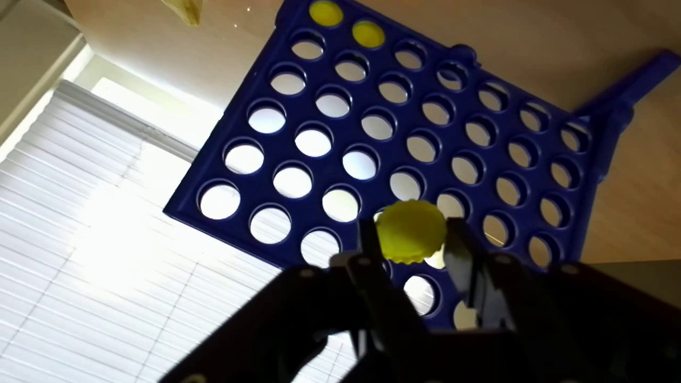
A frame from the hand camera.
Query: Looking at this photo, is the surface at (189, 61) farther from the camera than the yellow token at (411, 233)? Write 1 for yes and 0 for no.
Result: 1
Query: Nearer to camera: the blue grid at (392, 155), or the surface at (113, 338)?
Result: The closer one is the blue grid at (392, 155).
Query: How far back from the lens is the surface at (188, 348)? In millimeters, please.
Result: Close to 715 mm.
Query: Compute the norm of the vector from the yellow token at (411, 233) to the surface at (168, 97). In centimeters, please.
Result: 79.0 cm
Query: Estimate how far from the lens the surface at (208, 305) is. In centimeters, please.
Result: 74.1 cm or so.
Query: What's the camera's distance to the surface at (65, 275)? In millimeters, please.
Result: Looks like 678 mm.
